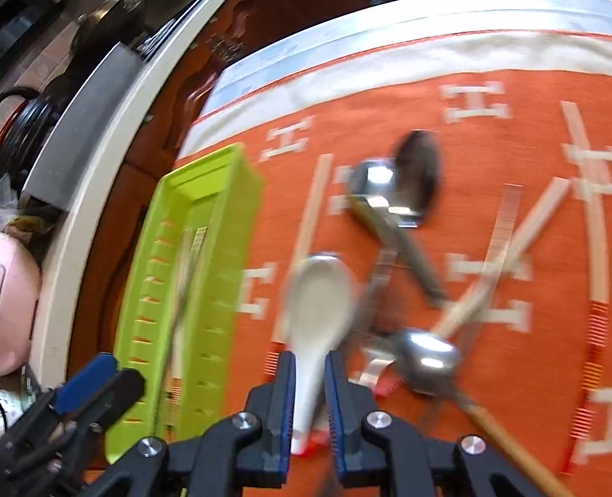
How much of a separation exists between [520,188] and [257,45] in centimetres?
84.1

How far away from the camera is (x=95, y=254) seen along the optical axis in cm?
36.9

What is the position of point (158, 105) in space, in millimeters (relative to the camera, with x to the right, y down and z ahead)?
(-265, -266, 474)

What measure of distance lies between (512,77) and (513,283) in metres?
0.174

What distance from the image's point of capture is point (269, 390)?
94mm

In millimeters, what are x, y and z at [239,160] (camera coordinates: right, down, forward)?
(-53, -73, 241)

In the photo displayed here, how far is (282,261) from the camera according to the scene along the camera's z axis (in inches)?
9.03

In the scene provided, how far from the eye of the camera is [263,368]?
0.202m

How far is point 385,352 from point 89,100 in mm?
568

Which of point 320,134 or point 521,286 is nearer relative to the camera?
point 521,286

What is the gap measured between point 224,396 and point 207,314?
6.7cm

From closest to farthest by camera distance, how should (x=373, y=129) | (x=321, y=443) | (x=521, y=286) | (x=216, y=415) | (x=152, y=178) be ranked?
(x=521, y=286) → (x=321, y=443) → (x=216, y=415) → (x=373, y=129) → (x=152, y=178)

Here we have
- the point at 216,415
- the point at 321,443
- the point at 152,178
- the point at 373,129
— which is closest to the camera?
the point at 321,443

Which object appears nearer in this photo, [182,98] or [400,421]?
[400,421]

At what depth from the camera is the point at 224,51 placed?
2.057 ft

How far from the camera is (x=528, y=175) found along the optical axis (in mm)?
154

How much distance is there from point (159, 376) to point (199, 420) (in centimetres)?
10.0

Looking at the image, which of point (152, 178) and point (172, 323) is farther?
point (152, 178)

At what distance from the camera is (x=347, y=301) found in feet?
0.581

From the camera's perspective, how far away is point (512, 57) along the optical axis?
18.6cm

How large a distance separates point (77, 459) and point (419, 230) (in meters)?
0.219

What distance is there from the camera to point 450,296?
0.156m

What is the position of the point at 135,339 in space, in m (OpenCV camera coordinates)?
(-0.163, 0.083, 0.253)
